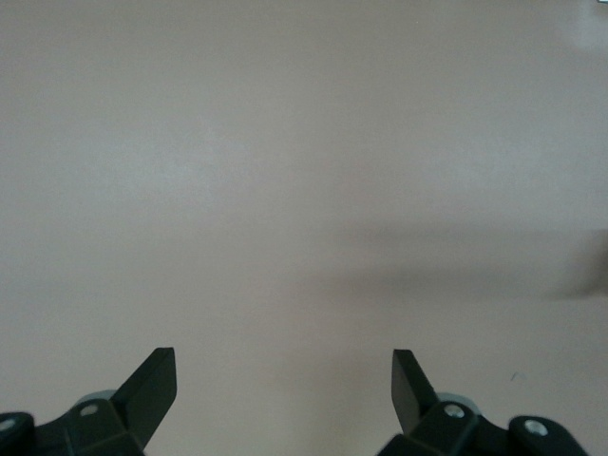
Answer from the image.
**Question:** the depth at the surface at (595, 78) (centimetres)? Return JSON.
**Answer:** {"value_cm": 61.2}

**Question:** For the log: distance between the surface at (525, 248) and the surface at (581, 332) (centimetres)? Return JSON.
**Answer:** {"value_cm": 18.9}

**Question:** Checking: how far is the surface at (230, 384) from my camera right now (centimetres)? Return JSON.
**Answer:** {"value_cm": 64.2}

**Question:** depth from camera for the surface at (525, 248)
I need it in centimetres. Return JSON.
**Answer:** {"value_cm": 63.6}

**Question:** What's the straight distance from the surface at (230, 384) over to the surface at (595, 78) (centimetres)? Return JSON.
**Answer:** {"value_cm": 80.9}

**Question:** Tell me how far into the scene the surface at (441, 175) sits, measured from the camera. I need it in centimetres. Return JSON.
**Answer:** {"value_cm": 61.8}

**Question:** What's the depth of the surface at (581, 332) in this frame (centimetres)? Return JSON.
**Answer:** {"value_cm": 65.5}

